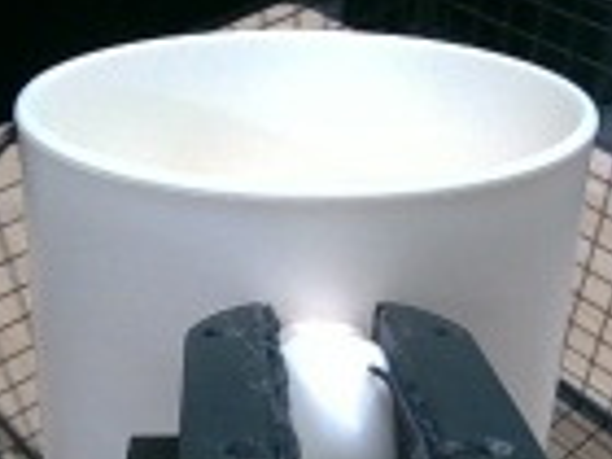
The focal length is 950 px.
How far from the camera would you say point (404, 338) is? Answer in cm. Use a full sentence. The z-distance from the camera to point (404, 338) is 8.8 cm.
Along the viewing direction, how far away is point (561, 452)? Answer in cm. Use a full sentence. Point (561, 452) lies at roughly 35.8 cm from the camera.
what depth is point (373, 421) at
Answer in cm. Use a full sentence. From the viewpoint of this photo, point (373, 421) is 8.2 cm away.
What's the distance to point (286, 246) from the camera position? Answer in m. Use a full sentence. The estimated depth of point (286, 246) from the camera is 0.090 m.
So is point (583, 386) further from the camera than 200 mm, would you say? Yep
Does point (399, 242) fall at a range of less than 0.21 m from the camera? Yep
